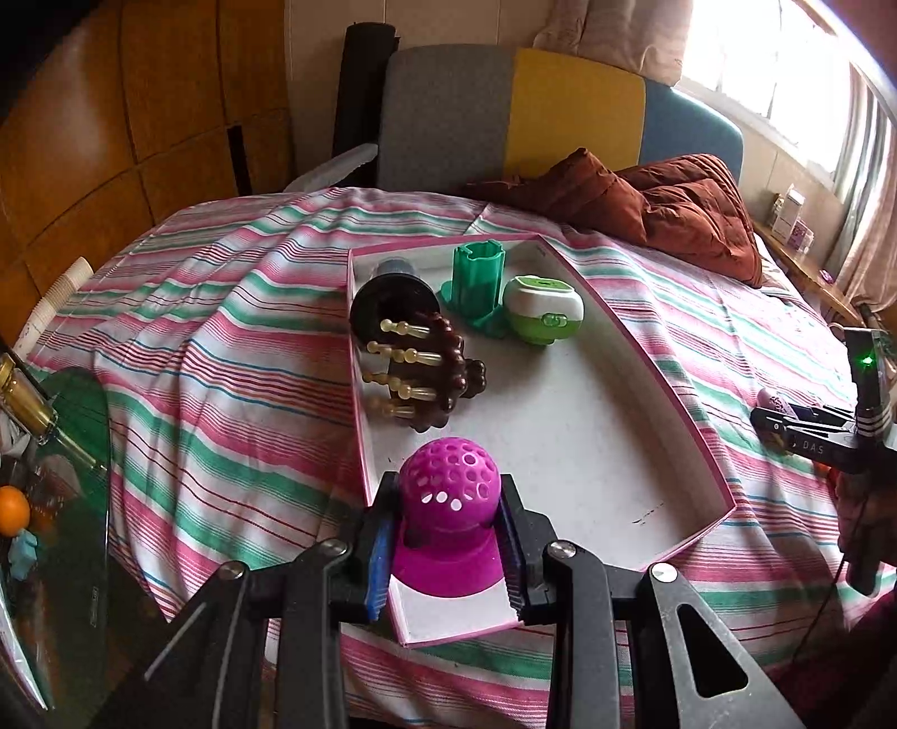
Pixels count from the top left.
Operator: How wide do my fingers need to spread to hold the magenta dome toy? A rough figure will do.
Robot: 3 cm
Operator: From this vantage point, how far off is the brown quilt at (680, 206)? A rough figure will do.
Robot: 39 cm
Operator: Estimate the real-world distance between the striped bed sheet at (213, 332) and the pink-edged tray at (599, 446). A rough figure will do.
Robot: 31 cm
